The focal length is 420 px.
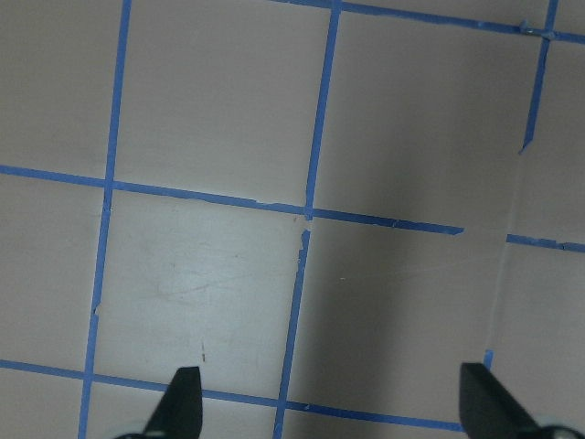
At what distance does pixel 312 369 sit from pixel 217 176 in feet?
0.848

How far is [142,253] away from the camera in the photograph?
0.508 meters

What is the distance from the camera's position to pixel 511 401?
11.8 cm

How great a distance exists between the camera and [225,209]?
50.3 cm

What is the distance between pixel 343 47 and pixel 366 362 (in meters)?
0.374

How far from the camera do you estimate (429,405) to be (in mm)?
518

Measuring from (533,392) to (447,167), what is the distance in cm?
29.5

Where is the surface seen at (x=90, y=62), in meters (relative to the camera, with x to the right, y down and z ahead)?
(-0.237, -0.184, 0.491)

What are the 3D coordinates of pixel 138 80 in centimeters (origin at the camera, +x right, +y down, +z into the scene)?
(-18.2, -16.4, 49.2)

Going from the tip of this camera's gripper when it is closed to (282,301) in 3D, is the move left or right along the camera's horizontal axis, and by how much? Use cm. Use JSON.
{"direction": "left", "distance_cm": 2.7}

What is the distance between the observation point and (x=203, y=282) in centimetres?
51.0

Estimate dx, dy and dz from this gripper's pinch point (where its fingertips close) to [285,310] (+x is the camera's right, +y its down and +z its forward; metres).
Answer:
(-0.024, 0.050, 0.351)

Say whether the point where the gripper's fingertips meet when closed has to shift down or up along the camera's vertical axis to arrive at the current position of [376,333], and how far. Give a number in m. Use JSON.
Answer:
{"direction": "down", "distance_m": 0.078}

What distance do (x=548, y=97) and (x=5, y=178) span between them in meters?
0.644

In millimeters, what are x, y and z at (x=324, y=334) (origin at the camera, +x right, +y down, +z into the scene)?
(36, 137, 513)

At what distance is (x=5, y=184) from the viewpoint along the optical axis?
0.503 metres

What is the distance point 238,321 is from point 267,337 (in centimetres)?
4.0

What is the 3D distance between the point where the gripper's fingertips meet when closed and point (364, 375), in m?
0.386

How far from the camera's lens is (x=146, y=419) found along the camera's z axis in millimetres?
524

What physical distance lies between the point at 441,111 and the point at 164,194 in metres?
0.339

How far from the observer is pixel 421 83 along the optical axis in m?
0.488

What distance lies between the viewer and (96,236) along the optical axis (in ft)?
1.663
